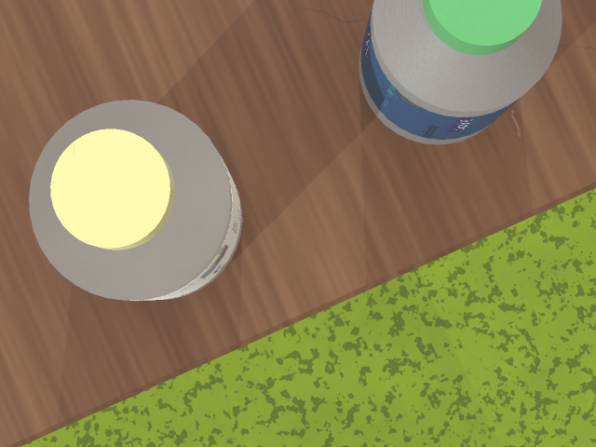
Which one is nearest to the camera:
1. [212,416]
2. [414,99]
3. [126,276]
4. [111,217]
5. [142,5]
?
[111,217]

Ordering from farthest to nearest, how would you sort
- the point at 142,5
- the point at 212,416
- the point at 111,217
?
the point at 212,416
the point at 142,5
the point at 111,217

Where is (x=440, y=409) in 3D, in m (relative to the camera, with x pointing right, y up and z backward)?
(0.124, -0.162, -1.104)

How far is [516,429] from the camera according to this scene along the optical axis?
110.4cm

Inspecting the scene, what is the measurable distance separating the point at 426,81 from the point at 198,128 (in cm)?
6.5

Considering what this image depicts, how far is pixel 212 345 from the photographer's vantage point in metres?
0.434

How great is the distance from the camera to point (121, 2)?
1.448 ft

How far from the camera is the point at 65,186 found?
316 millimetres

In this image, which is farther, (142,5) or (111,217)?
(142,5)

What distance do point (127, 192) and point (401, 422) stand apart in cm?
81.9

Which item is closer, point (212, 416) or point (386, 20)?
point (386, 20)

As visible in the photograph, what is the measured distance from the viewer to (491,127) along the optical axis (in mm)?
439

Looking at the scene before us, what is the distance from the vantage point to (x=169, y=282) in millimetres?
349

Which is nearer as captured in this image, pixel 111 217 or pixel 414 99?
pixel 111 217

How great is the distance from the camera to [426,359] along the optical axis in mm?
1107

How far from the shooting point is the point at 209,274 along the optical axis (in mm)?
391

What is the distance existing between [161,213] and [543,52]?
120 mm

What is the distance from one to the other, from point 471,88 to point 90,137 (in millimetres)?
108

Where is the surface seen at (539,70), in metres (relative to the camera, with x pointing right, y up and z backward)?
(0.069, 0.043, -0.359)

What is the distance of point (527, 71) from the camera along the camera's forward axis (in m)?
0.355

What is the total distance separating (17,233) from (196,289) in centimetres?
6.9

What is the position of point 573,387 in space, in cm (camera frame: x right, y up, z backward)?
(24.1, -14.4, -110.6)

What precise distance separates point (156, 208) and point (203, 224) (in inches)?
1.18
